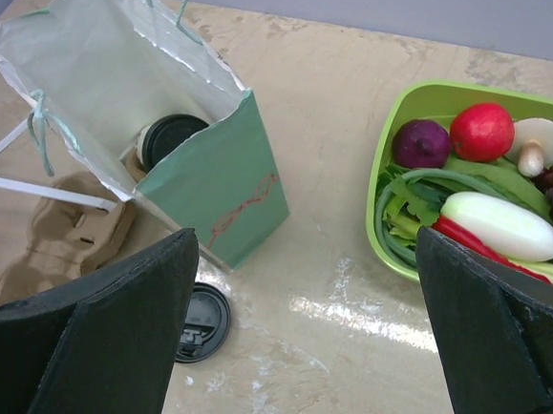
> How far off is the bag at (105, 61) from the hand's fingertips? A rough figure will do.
Around 36 cm
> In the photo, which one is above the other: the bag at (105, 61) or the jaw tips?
The bag at (105, 61)
